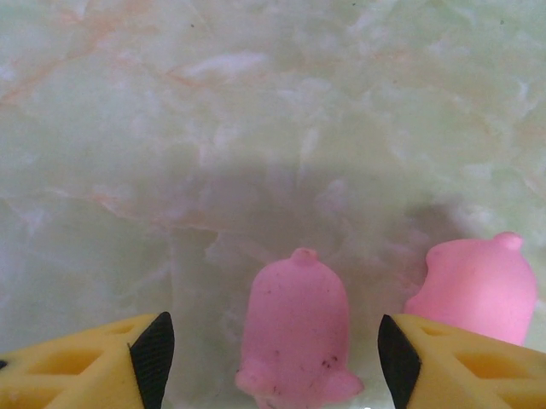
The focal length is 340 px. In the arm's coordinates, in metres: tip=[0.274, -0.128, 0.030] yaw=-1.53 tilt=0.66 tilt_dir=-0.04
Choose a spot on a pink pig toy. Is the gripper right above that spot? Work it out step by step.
Pink pig toy: pixel (294, 351)
Going straight down, the gripper lands at: (276, 308)
Gap right in the image ~ 0.005 m
Gap up in the image ~ -0.009 m
Image right, in the arm's axes = (cos(yaw), sin(yaw)) = (cos(-1.53), sin(-1.53)) = (0.041, -0.999)
Image up, in the arm's axes = (-sin(yaw), cos(yaw)) = (0.999, 0.041)
Move = gap right * image right + gap up * image up = 0.005 * (0.041, -0.999) + (-0.009) * (0.999, 0.041) = (-0.009, -0.005) m
Target = tip + move = (0.274, -0.128) + (-0.009, -0.005) = (0.265, -0.133) m
Length of the move = sqrt((-0.009)**2 + (-0.005)**2) = 0.010 m
Lined up (within 0.02 m)? 0.010 < 0.02, so yes
